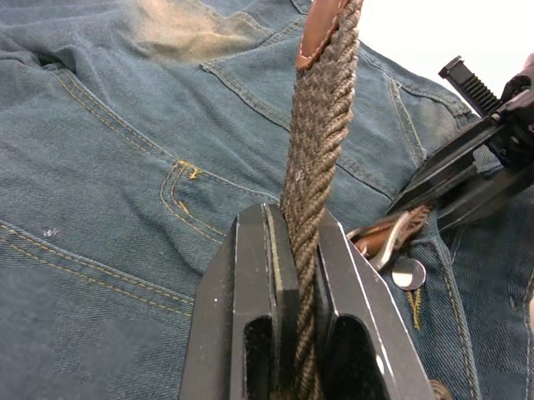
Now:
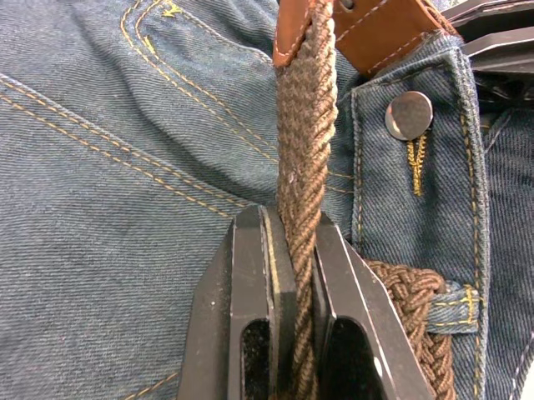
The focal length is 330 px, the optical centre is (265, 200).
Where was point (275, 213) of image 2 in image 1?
on the gripper
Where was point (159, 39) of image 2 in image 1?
[189, 199]
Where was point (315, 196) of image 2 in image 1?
moved
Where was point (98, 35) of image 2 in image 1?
[144, 207]
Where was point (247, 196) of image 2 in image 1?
hidden
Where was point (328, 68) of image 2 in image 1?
moved
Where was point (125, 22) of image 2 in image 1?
[161, 191]
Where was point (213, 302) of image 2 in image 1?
on the gripper
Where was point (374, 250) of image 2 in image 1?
hidden
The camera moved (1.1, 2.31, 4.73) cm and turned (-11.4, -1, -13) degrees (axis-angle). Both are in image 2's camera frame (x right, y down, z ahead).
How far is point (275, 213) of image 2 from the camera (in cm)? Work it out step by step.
Match in image 1: it moves with the camera, so can't triangulate
Depth by eye: about 8.0 cm
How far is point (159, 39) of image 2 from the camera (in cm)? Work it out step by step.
Match in image 1: (189, 199)
Lens distortion: small
With the camera's turn undone = (189, 199) rotated by (11.4, 1, 13) degrees = (203, 116)
Shift in y = 116 - 39 = 77 px
Pixels from centre = 116 - 200 = -84 px
Depth = (focal length * move down - pixels from centre * move ahead) / shift = (330 * 2.31 - (-84) * 4.73) / 77 = (762.3 - (-397.32)) / 77 = 1159.62 / 77 = 15.1 cm
